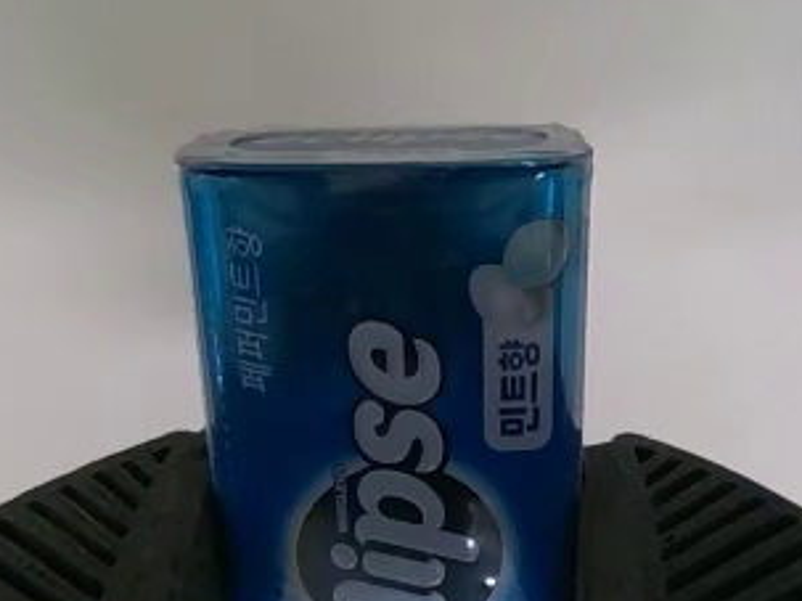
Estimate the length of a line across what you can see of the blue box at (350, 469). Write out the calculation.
Actual span ≈ 3.6 cm
Endpoints: (213, 472), (578, 465)
Span in pixels = √((578 − 213)² + (472 − 465)²) = 365 px
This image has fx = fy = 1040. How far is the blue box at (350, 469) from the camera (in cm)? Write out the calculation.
Distance from the camera = focal length × actual span ÷ span in pixels = 1040 × 3.6 ÷ 365 = 10.3 cm
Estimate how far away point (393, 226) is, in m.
0.09
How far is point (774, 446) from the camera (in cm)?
20.6
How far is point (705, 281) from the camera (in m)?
0.20
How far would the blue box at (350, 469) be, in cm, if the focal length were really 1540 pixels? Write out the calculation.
Distance from the camera = focal length × actual span ÷ span in pixels = 1540 × 3.6 ÷ 365 = 15.2 cm
